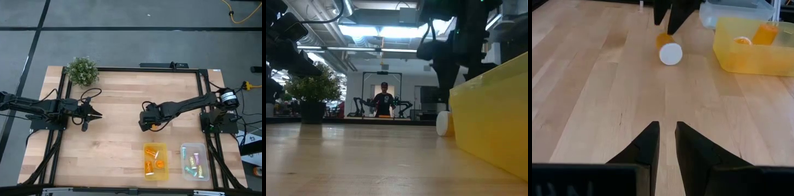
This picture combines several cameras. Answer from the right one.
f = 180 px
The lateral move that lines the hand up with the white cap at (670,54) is 2.6 centimetres to the right.
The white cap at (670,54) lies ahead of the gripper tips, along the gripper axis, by 26.4 centimetres.
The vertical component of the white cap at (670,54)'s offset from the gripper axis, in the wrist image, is 2.1 centimetres up.
